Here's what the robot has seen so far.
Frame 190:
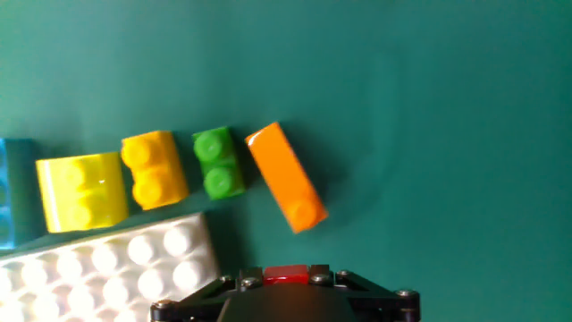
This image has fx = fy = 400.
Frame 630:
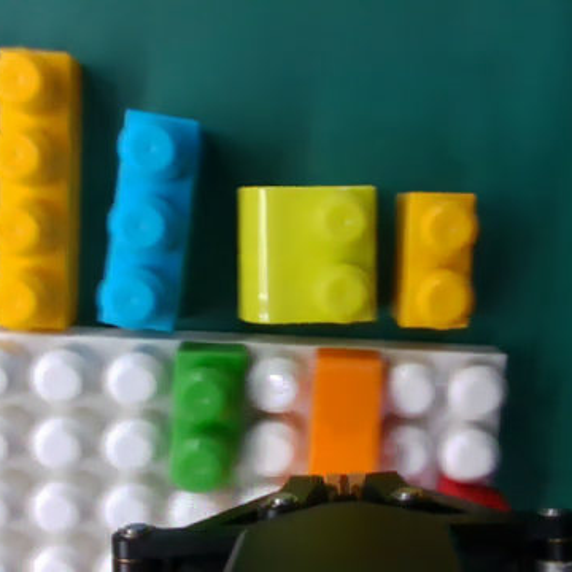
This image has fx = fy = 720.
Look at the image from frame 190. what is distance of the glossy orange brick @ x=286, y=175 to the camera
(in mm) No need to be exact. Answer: 350 millimeters
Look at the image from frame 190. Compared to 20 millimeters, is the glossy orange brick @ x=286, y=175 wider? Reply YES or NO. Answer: YES
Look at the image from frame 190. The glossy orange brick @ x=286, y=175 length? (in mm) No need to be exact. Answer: 99 millimeters
